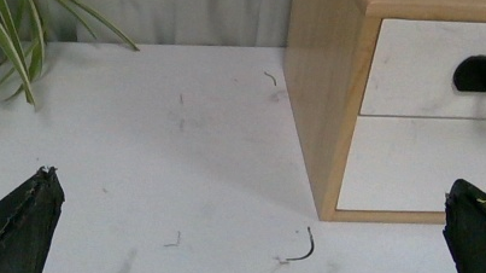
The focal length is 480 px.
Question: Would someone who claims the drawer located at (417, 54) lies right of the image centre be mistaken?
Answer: no

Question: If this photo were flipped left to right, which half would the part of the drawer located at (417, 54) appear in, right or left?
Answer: left

